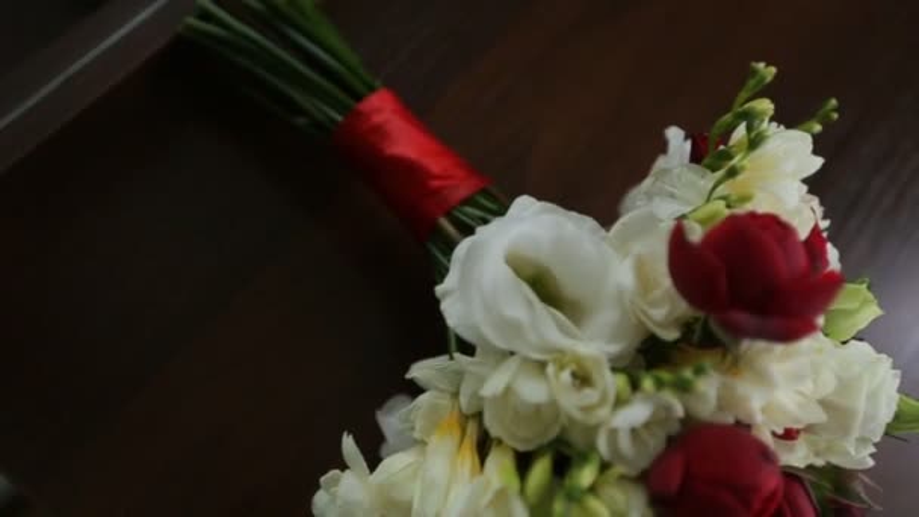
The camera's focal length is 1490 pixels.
**Question:** If you stretched a string from the spot at pixel x=603, y=309 straight to the red rose at x=755, y=277, how long would it be?
Options: 8.9 in | 5.0 in | 2.8 in
**Answer:** 2.8 in

**Question:** How far is the red rose at x=755, y=277 from where the picture was taken?
Options: 12.0 in | 17.9 in | 26.6 in | 8.1 in
**Answer:** 17.9 in

**Question:** Is the distance from the camera to the white flower at x=538, y=286 greater than the distance to the spot at pixel x=626, y=168?
Options: Yes | No
**Answer:** No

**Question:** the depth at the spot at pixel x=788, y=421?
Options: 9.4 in | 2.1 in | 19.8 in | 4.4 in
**Answer:** 19.8 in

**Question:** If I'm looking through this camera, how far away is the spot at pixel x=603, y=309?
Options: 42.7 in | 20.1 in
**Answer:** 20.1 in

**Question:** How far off is the spot at pixel x=859, y=109 from whoever took this picture?
Options: 83.1 in | 49.8 in | 138.6 in | 29.9 in
**Answer:** 29.9 in

